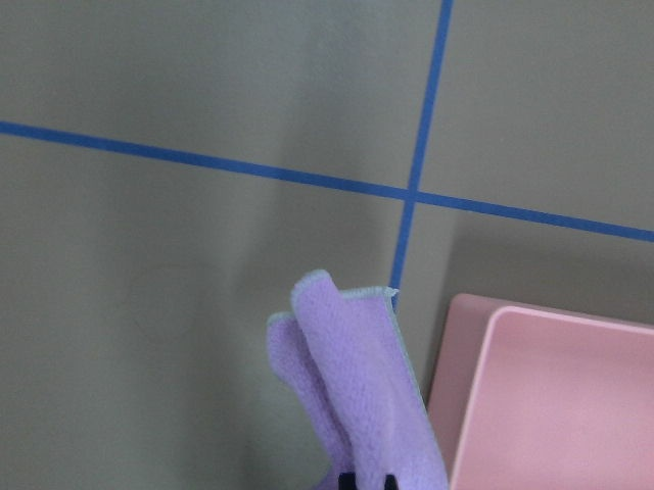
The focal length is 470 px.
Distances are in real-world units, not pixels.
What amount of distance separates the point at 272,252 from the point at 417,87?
0.194m

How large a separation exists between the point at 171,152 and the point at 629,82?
419mm

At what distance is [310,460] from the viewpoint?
0.436 metres

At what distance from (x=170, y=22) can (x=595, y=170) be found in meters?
0.399

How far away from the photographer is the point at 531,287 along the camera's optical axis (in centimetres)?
44.1

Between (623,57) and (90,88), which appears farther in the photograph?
(623,57)

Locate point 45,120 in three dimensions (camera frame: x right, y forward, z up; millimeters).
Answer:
(-234, 390, 102)

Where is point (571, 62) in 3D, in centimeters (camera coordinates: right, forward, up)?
(22.1, 42.7, 16.4)

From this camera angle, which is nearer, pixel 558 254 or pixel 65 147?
pixel 65 147

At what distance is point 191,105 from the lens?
15.74 inches

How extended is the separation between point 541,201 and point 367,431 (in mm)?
329

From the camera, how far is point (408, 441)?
0.198 m

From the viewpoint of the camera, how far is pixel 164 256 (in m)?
0.408

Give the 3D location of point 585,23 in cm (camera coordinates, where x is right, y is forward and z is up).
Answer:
(23.2, 42.5, 19.9)

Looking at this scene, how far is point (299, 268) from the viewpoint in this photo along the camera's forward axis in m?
0.420

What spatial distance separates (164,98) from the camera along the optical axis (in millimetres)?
397

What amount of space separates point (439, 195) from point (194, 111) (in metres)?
0.226

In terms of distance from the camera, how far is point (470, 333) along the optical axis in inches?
14.46

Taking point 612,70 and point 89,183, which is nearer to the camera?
point 89,183

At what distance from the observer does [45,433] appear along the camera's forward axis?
1.350ft

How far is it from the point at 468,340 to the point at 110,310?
0.985 ft
